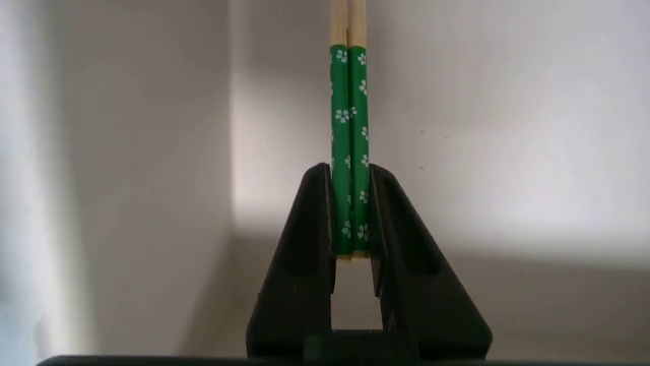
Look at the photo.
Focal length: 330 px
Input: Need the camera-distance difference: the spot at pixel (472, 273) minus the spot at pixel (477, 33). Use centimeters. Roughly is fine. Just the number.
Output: 4
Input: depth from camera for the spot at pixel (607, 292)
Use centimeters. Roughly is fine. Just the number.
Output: 24
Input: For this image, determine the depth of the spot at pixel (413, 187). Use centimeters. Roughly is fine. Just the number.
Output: 25
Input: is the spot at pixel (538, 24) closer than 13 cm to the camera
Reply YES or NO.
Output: NO.
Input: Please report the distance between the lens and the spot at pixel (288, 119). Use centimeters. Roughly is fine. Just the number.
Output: 24
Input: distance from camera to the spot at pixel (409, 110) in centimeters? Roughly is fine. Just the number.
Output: 23
